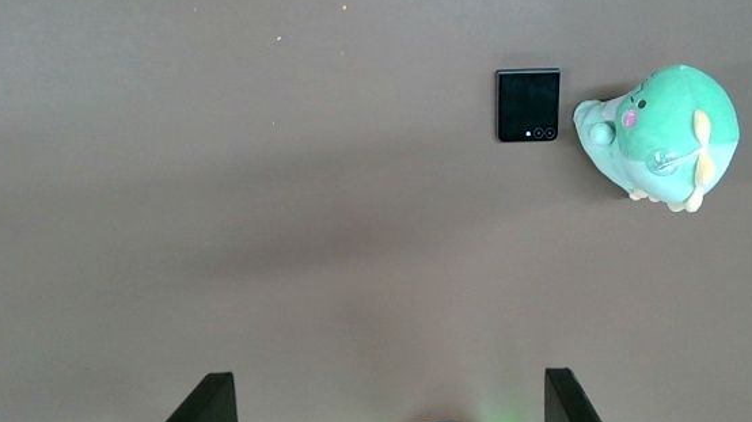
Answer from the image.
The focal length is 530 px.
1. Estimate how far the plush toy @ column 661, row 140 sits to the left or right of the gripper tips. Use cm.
21.8 centimetres to the right.
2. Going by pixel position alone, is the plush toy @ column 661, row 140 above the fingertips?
Yes.
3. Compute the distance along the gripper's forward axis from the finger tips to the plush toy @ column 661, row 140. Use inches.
11.7 inches.
